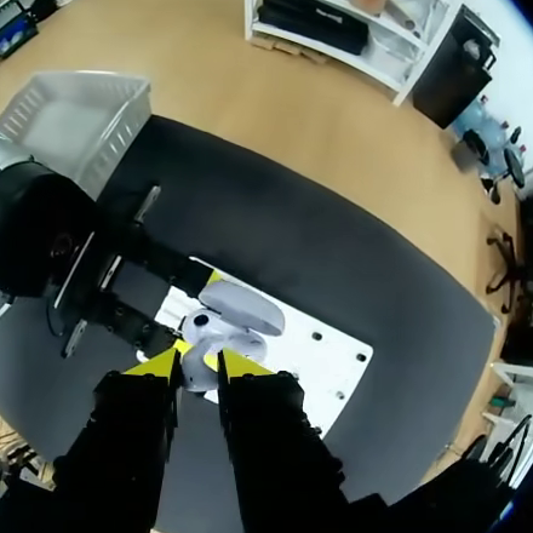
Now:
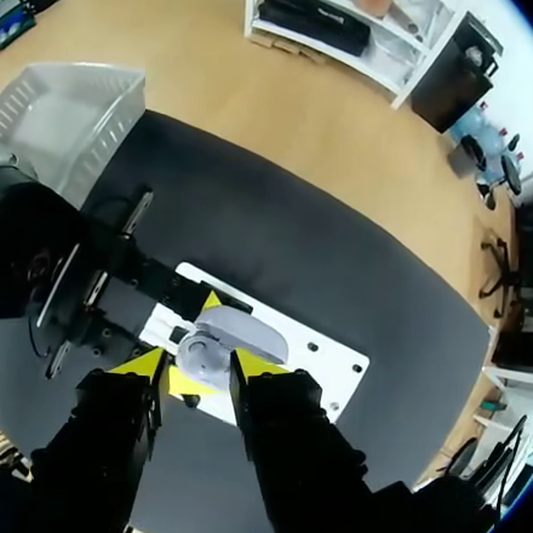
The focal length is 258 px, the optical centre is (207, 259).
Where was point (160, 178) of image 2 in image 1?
[168, 176]
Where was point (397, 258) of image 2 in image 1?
[398, 250]
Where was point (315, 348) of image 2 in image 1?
[319, 337]
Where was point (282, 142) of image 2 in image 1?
[286, 142]
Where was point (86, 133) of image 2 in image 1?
[95, 138]
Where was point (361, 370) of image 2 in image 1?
[365, 359]
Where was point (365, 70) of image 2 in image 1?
[365, 69]
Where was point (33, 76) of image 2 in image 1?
[40, 84]
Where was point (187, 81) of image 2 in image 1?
[190, 85]
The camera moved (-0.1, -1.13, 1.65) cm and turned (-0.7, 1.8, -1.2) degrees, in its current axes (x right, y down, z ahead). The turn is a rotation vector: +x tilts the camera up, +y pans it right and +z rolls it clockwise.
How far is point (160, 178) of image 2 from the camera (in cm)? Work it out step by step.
In image 1: (168, 176)
Lens distortion: small
With the camera's turn undone = (168, 176) rotated by (0.7, -1.8, 1.2) degrees = (161, 171)
Disparity in y = 171 - 178 = -7 px, too small to triangulate
Estimated depth ≈ 34.5 cm
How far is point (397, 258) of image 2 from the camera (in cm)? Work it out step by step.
In image 1: (398, 250)
Lens distortion: too large to triangulate
Estimated depth ≈ 31.3 cm
